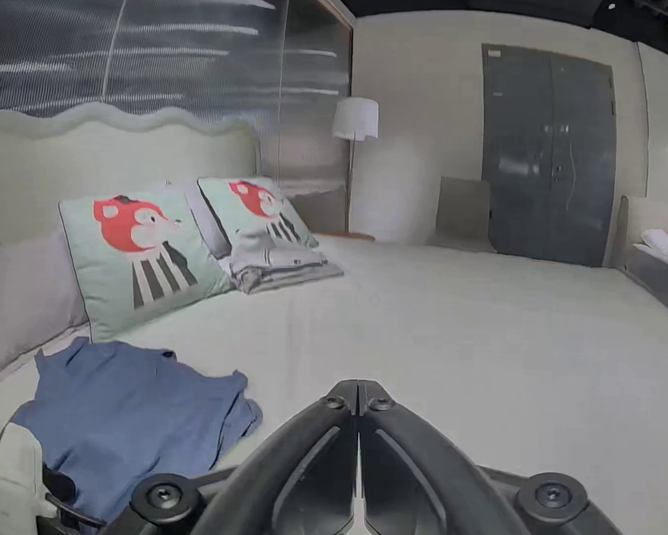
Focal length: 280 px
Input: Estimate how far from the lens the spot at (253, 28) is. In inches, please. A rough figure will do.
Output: 50 inches
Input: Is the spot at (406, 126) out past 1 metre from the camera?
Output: yes
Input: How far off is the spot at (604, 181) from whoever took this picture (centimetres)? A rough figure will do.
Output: 172 centimetres
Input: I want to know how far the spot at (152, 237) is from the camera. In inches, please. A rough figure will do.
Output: 24 inches
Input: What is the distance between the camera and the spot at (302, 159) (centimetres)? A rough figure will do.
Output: 205 centimetres
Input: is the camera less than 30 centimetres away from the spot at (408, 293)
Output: no
